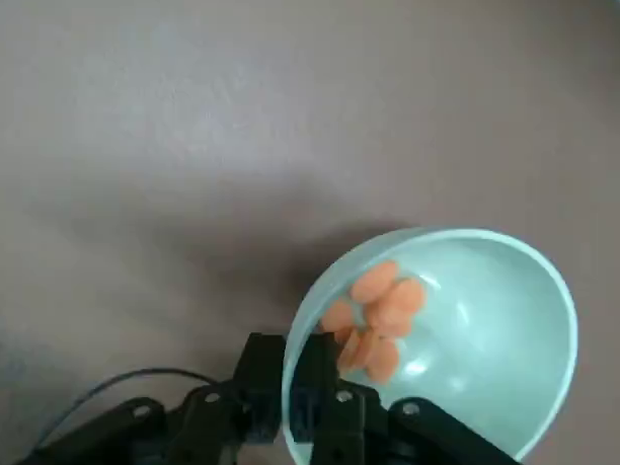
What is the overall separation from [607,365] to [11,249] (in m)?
0.310

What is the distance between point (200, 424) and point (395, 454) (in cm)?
4.9

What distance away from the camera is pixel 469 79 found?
190mm

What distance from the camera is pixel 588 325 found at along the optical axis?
214 millimetres

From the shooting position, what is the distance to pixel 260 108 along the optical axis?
17.8cm

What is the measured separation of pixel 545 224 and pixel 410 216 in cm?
7.6

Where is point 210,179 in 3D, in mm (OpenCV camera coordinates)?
(-45, -24, 177)

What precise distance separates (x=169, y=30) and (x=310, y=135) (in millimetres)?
74

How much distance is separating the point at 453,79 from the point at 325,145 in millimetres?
71

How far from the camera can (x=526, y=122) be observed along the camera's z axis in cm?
19.6

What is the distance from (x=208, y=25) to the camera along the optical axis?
0.561 ft

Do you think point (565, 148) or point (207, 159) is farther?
point (565, 148)

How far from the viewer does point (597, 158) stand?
20.4 cm

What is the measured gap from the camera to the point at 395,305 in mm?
170

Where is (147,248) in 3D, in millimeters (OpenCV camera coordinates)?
(-73, 7, 176)

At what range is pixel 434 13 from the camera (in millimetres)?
184

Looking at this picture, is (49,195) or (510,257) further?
(49,195)

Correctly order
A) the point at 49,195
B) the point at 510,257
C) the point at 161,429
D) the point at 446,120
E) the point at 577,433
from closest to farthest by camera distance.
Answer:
1. the point at 161,429
2. the point at 510,257
3. the point at 49,195
4. the point at 446,120
5. the point at 577,433

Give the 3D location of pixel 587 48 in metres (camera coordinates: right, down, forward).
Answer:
(0.141, -0.094, 0.197)

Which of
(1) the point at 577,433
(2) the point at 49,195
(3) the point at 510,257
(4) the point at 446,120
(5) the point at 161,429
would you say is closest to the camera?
(5) the point at 161,429

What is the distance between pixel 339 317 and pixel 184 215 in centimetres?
8.3

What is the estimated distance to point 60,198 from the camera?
16.9 cm

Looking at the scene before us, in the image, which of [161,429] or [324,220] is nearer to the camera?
[161,429]
